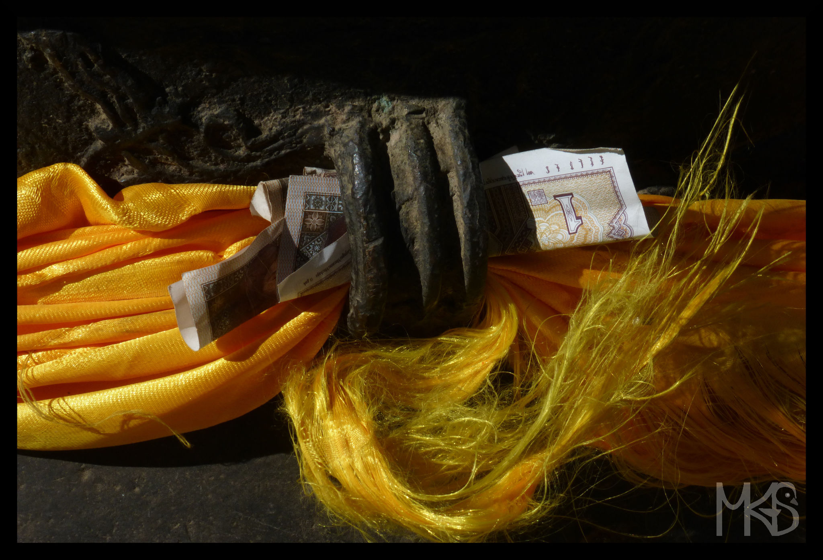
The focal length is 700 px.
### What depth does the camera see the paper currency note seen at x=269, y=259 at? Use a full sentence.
The range from the camera to the paper currency note seen at x=269, y=259 is 17.5 cm.

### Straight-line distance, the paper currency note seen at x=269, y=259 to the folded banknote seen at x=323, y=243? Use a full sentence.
Taking depth into account, the paper currency note seen at x=269, y=259 and the folded banknote seen at x=323, y=243 are 1.4 cm apart.

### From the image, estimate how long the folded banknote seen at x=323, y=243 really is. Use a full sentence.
From one end to the other, the folded banknote seen at x=323, y=243 is roughly 11.7 cm.

